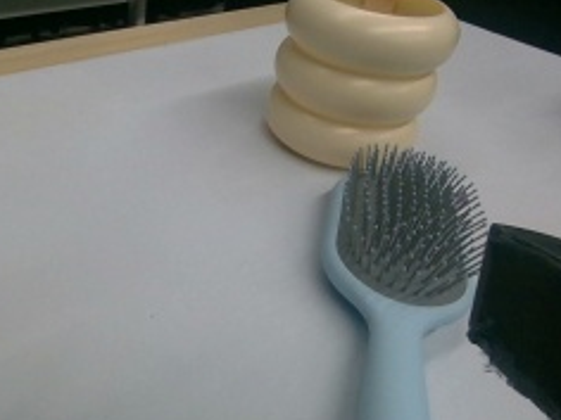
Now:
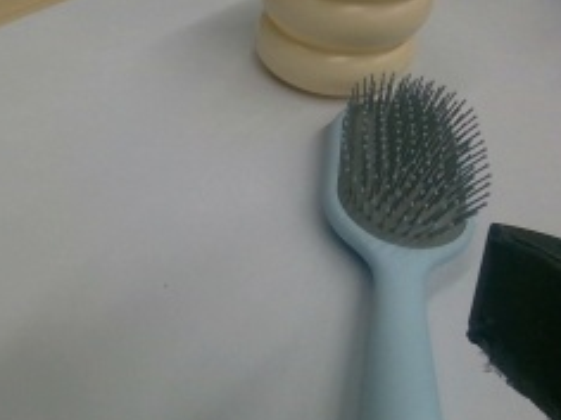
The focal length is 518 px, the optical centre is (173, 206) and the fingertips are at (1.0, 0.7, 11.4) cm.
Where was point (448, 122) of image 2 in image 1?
[448, 189]
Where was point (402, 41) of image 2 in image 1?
[406, 121]
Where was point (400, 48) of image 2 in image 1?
[404, 128]
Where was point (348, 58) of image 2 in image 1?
[354, 130]
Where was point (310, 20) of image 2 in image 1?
[320, 90]
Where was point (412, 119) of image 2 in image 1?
[414, 182]
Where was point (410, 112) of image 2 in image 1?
[412, 176]
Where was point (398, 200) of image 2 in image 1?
[398, 253]
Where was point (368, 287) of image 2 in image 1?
[363, 342]
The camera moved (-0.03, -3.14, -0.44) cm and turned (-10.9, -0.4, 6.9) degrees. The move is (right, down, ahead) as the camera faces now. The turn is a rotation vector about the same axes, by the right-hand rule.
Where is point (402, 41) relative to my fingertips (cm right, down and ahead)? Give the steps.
Match in image 1: (406, 121)
Lens distortion: small
Without the rotation = (406, 121) rotated by (10.9, 0.4, -6.9) degrees = (405, -15)
Parallax in y = -15 − 41 = -56 px
Pixels from centre = -15 − 206 = -221 px
Depth = (focal length × move down − pixels from centre × move ahead) / parallax = (518 × (-3.14) − (-221) × (-0.44)) / (-56) = (-1626.52 − 97.24) / (-56) = -1723.76 / (-56) = 30.8 cm
Right of the camera ≈ 13.8 cm
Down from the camera ≈ -9.9 cm
From the fingertips = (right, down, depth) − fingertips = (13.8, -9.9, 30.8) − (1.0, 0.7, 11.4) = (12.8, -10.6, 19.4) cm
Would the fingertips close on that exact spot? no
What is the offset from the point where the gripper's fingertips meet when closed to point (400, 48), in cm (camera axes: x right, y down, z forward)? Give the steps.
Match in image 1: (404, 128)
Lens distortion: small
Without the rotation = (404, 128) rotated by (10.9, 0.4, -6.9) degrees = (403, -7)
Parallax in y = -7 − 48 = -55 px
Pixels from centre = -7 − 206 = -213 px
Depth = (focal length × move down − pixels from centre × move ahead) / parallax = (518 × (-3.14) − (-213) × (-0.44)) / (-55) = (-1626.52 − 93.72) / (-55) = -1720.24 / (-55) = 31.3 cm
Right of the camera = (x − centre x) × depth / focal length = (400 − 173) × 31.3 / 518 = 13.7 cm
Down from the camera = (y − centre y) × depth / focal length = (48 − 206) × 31.3 / 518 = -9.5 cm
From the fingertips = (right, down, depth) − fingertips = (13.7, -9.5, 31.3) − (1.0, 0.7, 11.4) = (12.7, -10.2, 19.9) cm
Would the fingertips close on that exact spot? no
